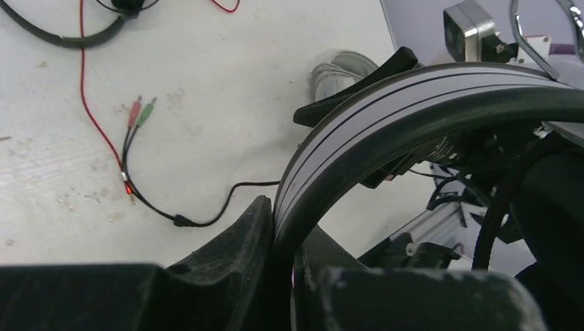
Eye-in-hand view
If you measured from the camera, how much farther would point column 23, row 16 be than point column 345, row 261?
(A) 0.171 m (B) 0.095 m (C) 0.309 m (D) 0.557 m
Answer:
C
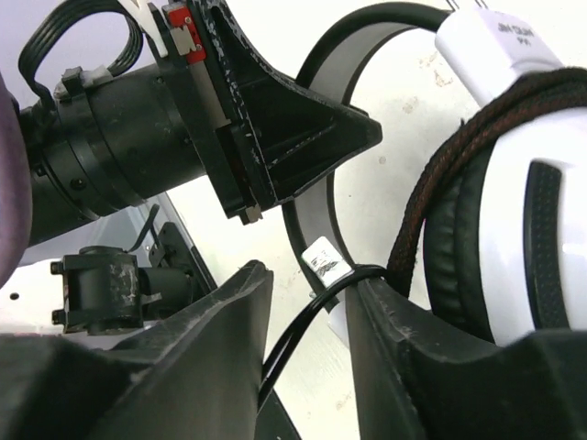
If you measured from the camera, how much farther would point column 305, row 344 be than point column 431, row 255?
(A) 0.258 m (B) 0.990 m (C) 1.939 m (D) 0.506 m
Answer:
A
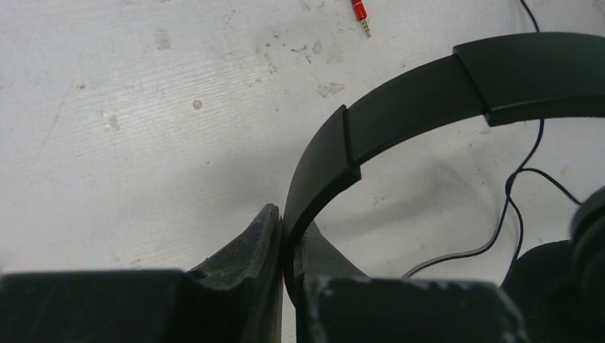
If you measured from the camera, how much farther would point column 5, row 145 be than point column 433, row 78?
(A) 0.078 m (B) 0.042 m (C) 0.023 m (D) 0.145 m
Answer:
D
